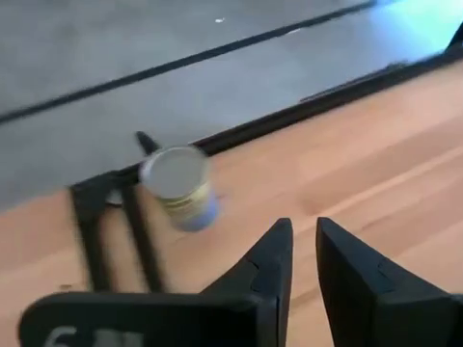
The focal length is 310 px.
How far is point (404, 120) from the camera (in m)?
0.495
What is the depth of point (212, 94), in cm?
163.1
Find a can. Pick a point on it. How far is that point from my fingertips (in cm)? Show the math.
Where the fingertips would meet: pixel (300, 231), depth: about 11.0 cm
Can: pixel (176, 168), depth: about 33.1 cm
Ahead = object depth - fingertip depth = 33.1 - 11.0 = 22.1 cm
Right of the fingertips: about -11.2 cm
Down from the fingertips: about -2.8 cm
Distance = sqrt(ahead^2 + right^2 + down^2) = sqrt(22.1^2 + (-11.2)^2 + (-2.8)^2) = 24.9 cm
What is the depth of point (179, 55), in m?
1.780
